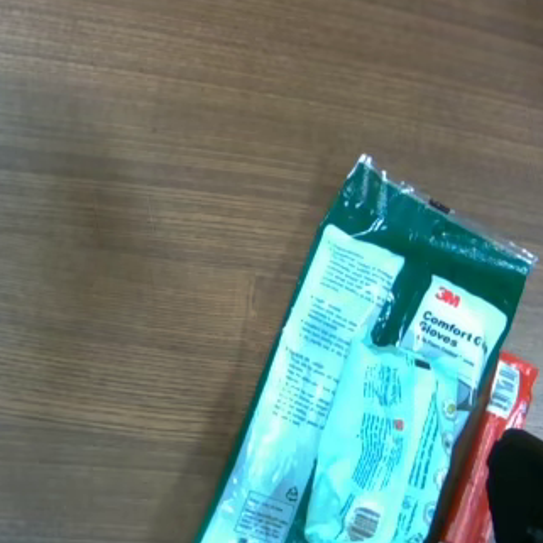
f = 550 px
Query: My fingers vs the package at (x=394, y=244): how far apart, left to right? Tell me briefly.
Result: Maybe 11.5 cm right.
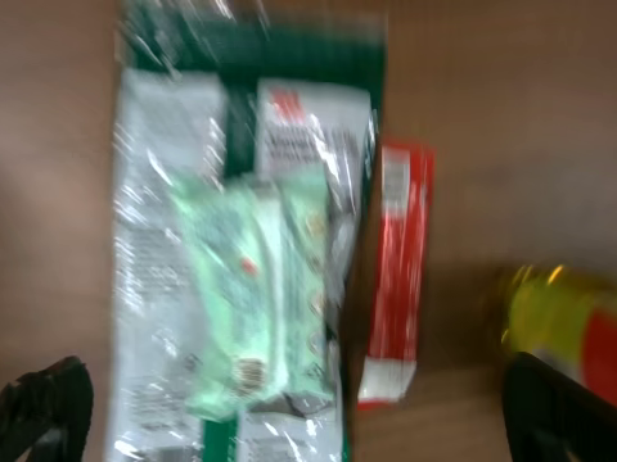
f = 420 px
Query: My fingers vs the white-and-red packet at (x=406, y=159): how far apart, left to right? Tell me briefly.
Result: Maybe 5.7 cm right.
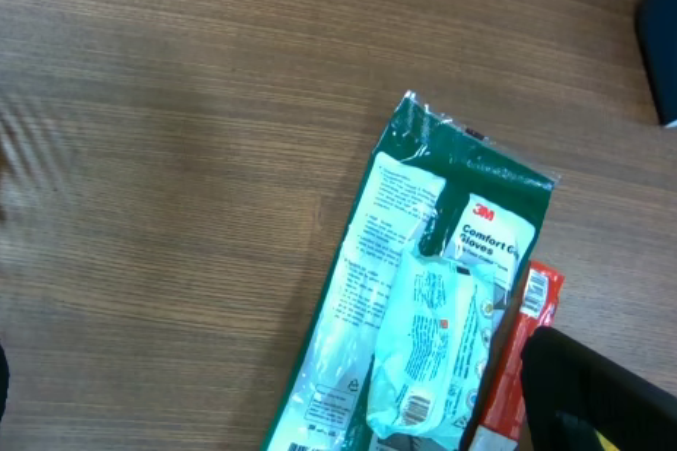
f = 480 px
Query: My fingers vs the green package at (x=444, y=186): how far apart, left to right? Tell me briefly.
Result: Maybe 11.6 cm right.
